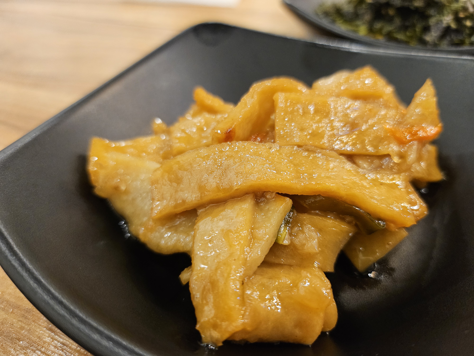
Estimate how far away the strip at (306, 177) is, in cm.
10.7
